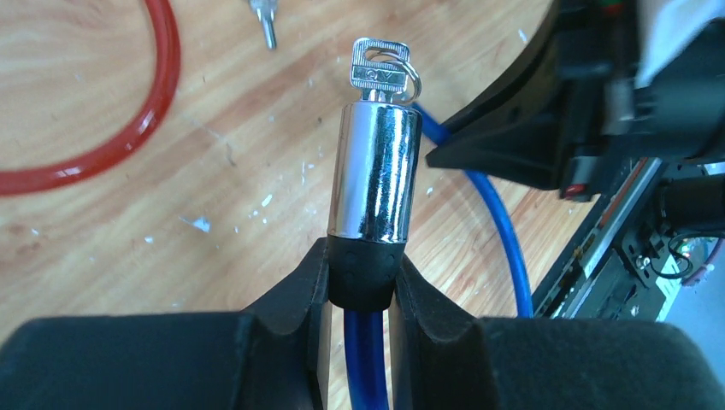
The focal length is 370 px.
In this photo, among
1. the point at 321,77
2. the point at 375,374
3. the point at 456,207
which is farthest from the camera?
the point at 456,207

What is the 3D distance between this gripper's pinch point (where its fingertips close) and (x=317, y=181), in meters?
0.117

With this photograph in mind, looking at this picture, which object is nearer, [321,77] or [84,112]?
[84,112]

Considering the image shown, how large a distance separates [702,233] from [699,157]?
1.037 feet

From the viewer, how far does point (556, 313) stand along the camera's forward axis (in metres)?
0.342

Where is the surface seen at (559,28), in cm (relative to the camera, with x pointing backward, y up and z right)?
(-15.4, 7.6, 8.0)

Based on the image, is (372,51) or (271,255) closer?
(372,51)

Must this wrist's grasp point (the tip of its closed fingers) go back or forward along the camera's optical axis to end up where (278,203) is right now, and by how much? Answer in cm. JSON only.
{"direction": "forward", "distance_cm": 9.2}

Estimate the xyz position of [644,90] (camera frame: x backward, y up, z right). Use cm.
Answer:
(-13.3, 4.3, 10.0)

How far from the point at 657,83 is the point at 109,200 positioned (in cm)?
26.8

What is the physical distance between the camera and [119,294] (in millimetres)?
201

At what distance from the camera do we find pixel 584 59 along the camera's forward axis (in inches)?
5.36

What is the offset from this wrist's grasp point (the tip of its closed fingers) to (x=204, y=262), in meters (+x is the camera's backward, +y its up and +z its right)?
(-0.071, -0.014, -0.098)

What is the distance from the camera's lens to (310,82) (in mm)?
258

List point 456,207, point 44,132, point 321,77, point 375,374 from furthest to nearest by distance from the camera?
point 456,207, point 321,77, point 44,132, point 375,374

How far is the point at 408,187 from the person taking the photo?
0.109m

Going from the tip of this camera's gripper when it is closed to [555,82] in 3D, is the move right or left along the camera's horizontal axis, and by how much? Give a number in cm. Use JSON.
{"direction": "right", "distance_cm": 7.4}

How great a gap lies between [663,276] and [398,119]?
45.2 centimetres

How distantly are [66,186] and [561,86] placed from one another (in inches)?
9.66

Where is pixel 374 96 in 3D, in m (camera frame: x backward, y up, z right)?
(-0.112, 0.034, 0.002)

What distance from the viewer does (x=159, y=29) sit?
0.698ft

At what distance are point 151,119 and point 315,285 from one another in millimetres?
173

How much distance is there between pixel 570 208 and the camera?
361mm

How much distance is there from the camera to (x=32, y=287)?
7.31 inches

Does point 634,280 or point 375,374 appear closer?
point 375,374

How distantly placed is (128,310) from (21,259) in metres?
0.056

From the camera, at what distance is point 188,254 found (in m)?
0.217
